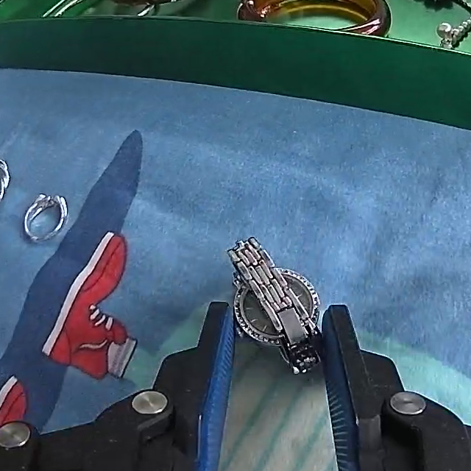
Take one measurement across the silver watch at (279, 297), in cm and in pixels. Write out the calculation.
Real size ≈ 2.3 cm
Endpoints: (248, 337), (299, 274)
Size in pixels = sqrt((299 - 248)^2 + (337 - 274)^2) = 81 px
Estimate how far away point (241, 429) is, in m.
0.113
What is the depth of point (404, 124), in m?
0.174
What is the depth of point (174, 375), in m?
0.084
